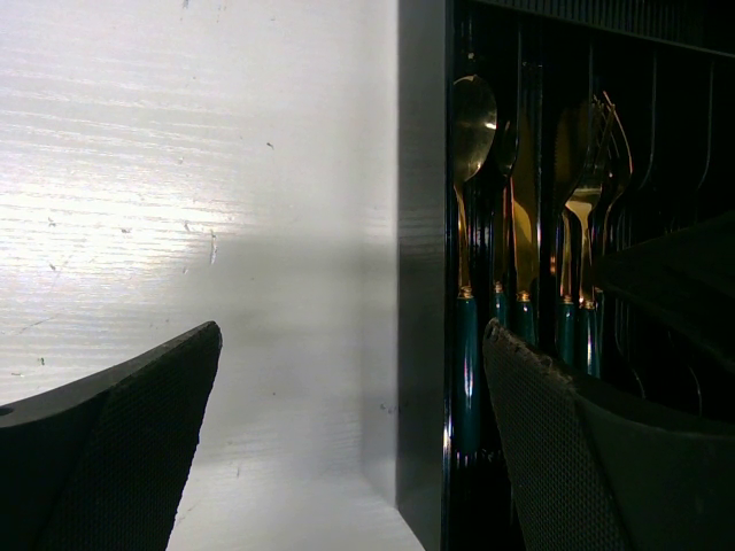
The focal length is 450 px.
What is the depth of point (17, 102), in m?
0.175
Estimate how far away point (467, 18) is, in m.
0.203
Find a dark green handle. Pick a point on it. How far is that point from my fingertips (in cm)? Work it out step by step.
Where the fingertips would meet: at (349, 330), depth: about 14.9 cm
Dark green handle: at (467, 431), depth: about 22.7 cm
Ahead = object depth - fingertip depth = 22.7 - 14.9 = 7.8 cm
Right of the fingertips: about 5.7 cm
Down from the fingertips: about 6.0 cm
Straight-line distance = sqrt(ahead^2 + right^2 + down^2) = sqrt(7.8^2 + 5.7^2 + 6.0^2) = 11.4 cm
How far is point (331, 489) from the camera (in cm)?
22.3
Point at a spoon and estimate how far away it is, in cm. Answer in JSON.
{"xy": [476, 109], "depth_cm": 20.2}
